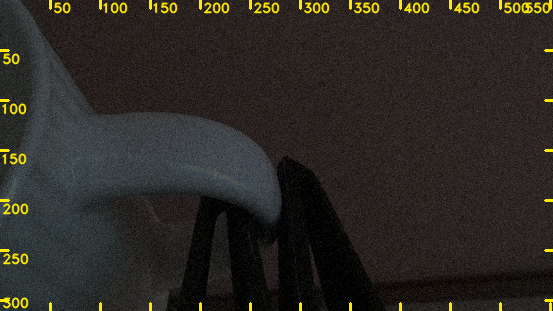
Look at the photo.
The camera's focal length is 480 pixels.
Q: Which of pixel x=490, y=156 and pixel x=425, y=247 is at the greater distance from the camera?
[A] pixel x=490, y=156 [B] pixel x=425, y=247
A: [B] pixel x=425, y=247
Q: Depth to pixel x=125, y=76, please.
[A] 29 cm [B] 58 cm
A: [A] 29 cm
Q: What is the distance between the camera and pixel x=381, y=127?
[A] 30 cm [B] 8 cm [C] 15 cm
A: [A] 30 cm
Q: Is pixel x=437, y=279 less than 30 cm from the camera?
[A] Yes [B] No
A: [B] No
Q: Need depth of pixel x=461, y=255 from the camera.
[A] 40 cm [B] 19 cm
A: [A] 40 cm
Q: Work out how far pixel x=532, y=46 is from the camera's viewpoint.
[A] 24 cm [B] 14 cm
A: [A] 24 cm
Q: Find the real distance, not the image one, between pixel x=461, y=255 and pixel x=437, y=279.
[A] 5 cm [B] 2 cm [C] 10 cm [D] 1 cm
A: [A] 5 cm
